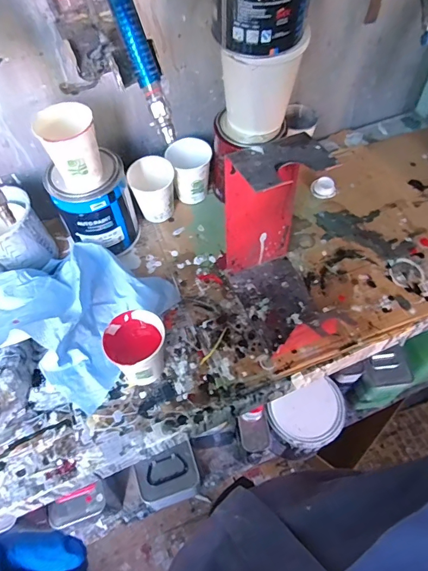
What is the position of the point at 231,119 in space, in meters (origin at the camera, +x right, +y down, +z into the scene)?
(0.024, -0.239, 0.600)

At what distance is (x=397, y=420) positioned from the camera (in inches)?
54.43

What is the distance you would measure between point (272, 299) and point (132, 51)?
0.384 metres

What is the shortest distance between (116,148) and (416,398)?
51.41 inches

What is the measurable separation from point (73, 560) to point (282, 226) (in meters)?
0.470

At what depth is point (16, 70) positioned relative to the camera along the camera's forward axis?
1.653 ft

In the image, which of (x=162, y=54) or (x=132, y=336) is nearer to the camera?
(x=132, y=336)

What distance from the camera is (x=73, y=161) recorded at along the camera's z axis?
0.514m

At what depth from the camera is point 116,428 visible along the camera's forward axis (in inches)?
20.20

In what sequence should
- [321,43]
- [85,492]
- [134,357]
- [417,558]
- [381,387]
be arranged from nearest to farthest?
[417,558] → [134,357] → [321,43] → [85,492] → [381,387]

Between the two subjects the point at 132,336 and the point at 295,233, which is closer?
the point at 132,336

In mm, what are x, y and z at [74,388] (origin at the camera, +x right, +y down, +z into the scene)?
(-180, 132, 535)

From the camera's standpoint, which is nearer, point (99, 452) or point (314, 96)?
point (99, 452)

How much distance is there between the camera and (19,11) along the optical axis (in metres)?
0.457

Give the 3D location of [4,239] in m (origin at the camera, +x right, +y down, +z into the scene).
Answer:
(-0.275, -0.060, 0.544)

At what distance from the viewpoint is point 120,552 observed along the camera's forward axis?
1192mm

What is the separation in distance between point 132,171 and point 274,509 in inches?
20.39

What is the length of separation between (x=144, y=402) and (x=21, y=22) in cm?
46.7

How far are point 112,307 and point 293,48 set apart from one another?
0.403 m

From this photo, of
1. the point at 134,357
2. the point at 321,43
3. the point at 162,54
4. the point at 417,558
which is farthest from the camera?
the point at 321,43

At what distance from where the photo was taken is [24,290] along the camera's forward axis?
546 mm

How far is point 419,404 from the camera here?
4.692 ft

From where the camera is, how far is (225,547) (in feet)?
1.041
